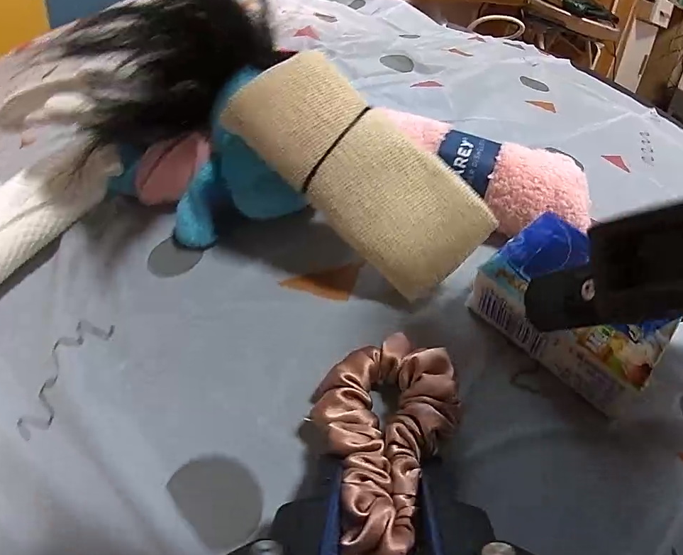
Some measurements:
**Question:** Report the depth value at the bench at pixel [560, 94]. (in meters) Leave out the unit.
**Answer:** 0.370

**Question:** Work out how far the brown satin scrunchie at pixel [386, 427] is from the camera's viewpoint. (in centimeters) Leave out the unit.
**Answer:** 11.8

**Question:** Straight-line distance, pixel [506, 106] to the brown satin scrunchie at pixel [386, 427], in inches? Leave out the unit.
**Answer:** 11.9

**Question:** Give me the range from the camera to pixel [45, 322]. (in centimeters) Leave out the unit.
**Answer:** 15.9

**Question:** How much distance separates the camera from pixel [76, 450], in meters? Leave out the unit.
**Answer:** 0.120

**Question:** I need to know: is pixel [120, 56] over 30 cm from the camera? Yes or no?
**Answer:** No.

